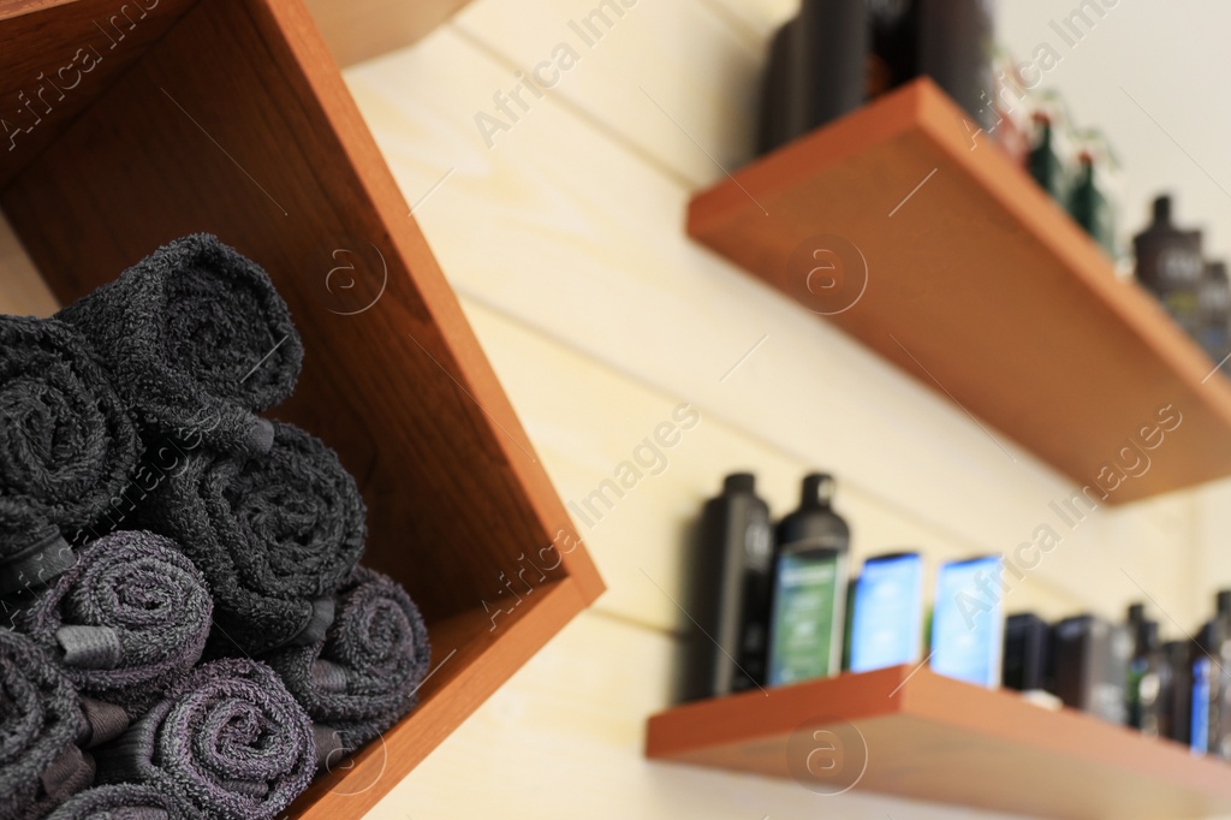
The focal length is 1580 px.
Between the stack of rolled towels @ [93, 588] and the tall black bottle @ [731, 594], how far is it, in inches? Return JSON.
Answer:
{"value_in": 27.2}
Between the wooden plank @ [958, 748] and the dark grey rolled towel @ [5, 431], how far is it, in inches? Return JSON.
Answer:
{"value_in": 32.2}
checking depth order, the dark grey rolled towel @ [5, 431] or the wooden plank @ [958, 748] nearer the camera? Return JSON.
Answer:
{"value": "dark grey rolled towel"}
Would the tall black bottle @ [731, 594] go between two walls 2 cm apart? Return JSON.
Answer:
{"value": false}
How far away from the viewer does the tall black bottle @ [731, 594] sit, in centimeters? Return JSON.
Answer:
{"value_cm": 129.7}
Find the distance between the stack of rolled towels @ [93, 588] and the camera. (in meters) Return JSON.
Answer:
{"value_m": 0.694}
